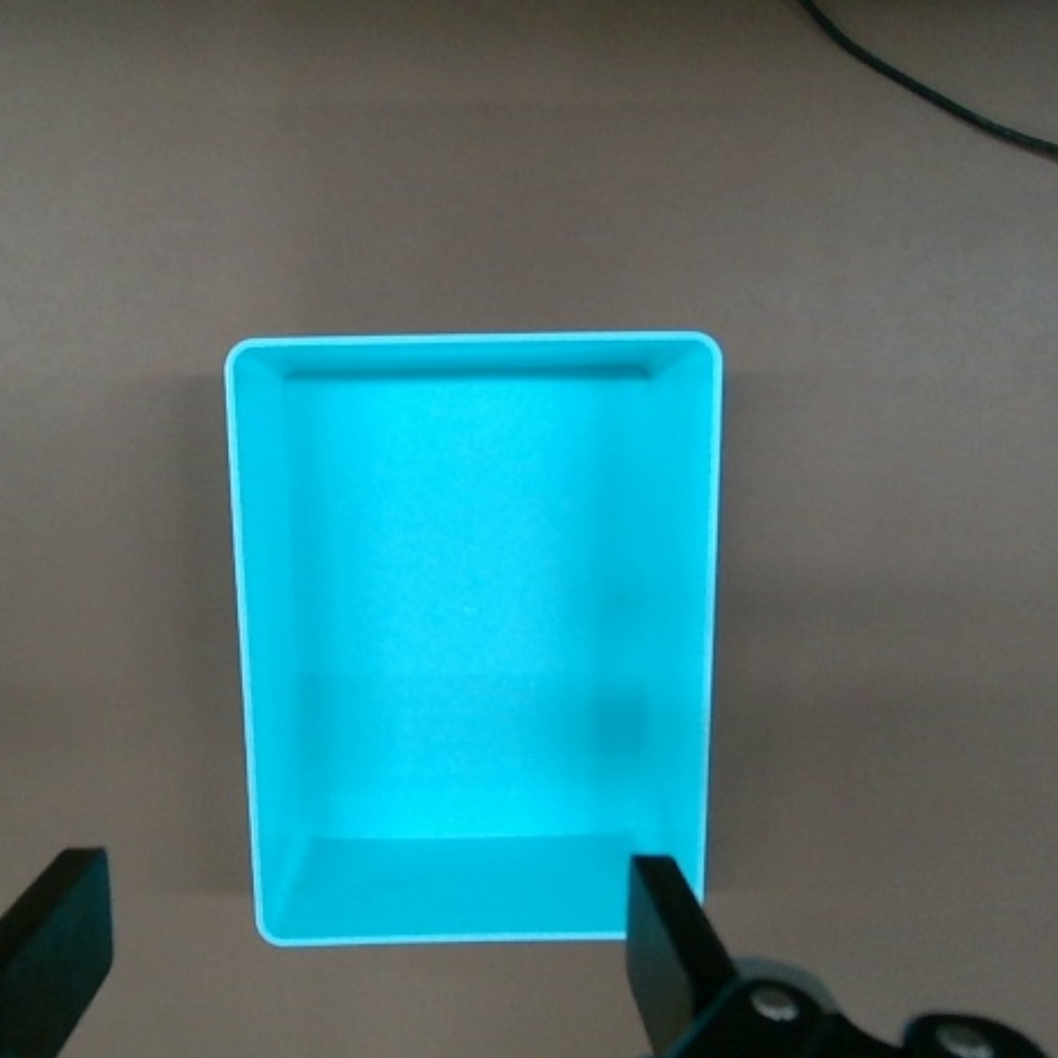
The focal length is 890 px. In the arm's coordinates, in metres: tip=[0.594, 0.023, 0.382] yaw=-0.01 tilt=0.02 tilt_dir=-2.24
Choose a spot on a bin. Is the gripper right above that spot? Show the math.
Bin: at (476, 346)
Where the gripper would land: (420, 568)
Gap right in the picture ≈ 0.031 m
Gap up in the picture ≈ 0.122 m
Picture right, in the arm's axes = (cos(yaw), sin(yaw)) = (cos(-0.01), sin(-0.01)) = (1.000, -0.010)
Picture up, in the arm's axes = (-sin(yaw), cos(yaw)) = (0.010, 1.000)
Move = gap right × picture right + gap up × picture up = 0.031 × (1.000, -0.010) + 0.122 × (0.010, 1.000) = (0.032, 0.122) m
Target = tip + move = (0.594, 0.023) + (0.032, 0.122) = (0.626, 0.145) m
Distance to move = √(0.032² + 0.122²) = 0.126 m
Lined up (within 0.02 m)? 0.126 ≥ 0.02, so no
